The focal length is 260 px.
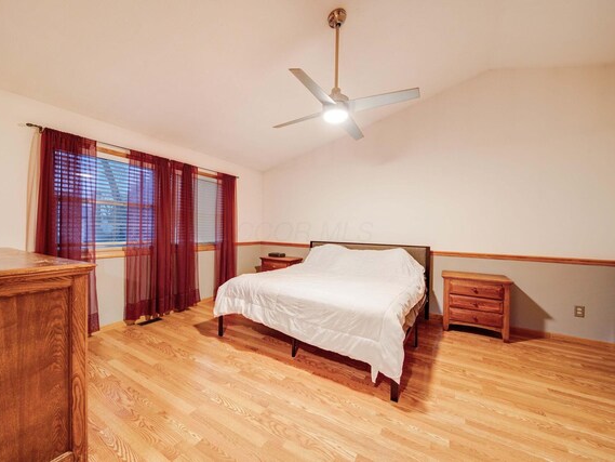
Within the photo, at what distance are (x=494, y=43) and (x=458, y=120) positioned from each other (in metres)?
0.84

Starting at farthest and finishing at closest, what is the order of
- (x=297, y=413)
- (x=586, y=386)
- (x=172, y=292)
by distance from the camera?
(x=172, y=292)
(x=586, y=386)
(x=297, y=413)

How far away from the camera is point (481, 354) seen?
251cm

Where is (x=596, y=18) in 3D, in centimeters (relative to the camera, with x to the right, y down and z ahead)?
(250, -183, 225)

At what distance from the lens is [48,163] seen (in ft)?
7.49

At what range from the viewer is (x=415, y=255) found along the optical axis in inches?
138

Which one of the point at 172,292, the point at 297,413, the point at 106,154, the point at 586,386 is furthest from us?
the point at 172,292

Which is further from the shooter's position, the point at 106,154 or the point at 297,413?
the point at 106,154

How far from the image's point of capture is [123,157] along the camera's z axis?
290 cm

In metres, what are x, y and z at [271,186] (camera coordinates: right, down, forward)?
(-0.71, -0.87, 5.00)

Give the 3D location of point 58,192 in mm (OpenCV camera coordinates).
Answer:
(-2336, -366, 2361)

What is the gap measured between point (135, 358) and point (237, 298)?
1.00m

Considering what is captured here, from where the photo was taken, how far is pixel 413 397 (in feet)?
6.04

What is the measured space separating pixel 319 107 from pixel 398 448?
324cm

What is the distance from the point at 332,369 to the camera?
7.20ft

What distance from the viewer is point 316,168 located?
4.46m

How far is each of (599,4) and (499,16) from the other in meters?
0.67

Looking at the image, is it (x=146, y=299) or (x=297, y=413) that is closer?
(x=297, y=413)

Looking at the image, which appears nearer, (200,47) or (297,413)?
(297,413)

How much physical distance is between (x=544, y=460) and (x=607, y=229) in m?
2.61

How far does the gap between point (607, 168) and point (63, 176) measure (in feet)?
17.9

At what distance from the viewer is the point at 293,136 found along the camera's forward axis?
154 inches

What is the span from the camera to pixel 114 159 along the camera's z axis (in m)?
2.85
